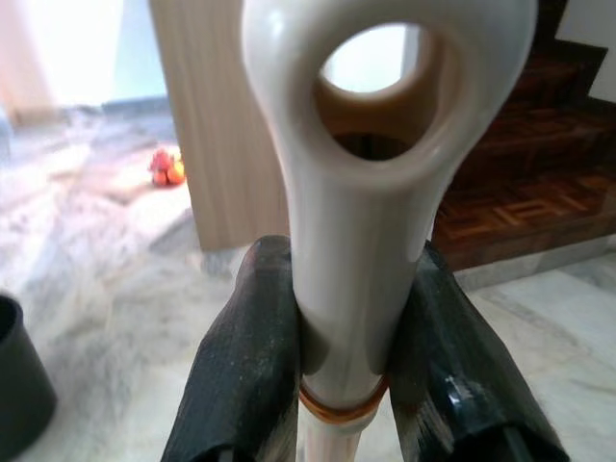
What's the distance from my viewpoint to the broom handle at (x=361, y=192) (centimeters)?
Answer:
6.0 cm, roughly.
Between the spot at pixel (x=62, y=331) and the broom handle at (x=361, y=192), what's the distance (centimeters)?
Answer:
Roughly 126.2 cm in a straight line.
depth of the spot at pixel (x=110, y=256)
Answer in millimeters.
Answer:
I'd estimate 1357 mm.
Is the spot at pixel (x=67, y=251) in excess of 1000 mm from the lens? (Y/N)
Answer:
Y
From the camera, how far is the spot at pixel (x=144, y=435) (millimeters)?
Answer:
About 849 mm.
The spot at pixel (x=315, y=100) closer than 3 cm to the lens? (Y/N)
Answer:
N
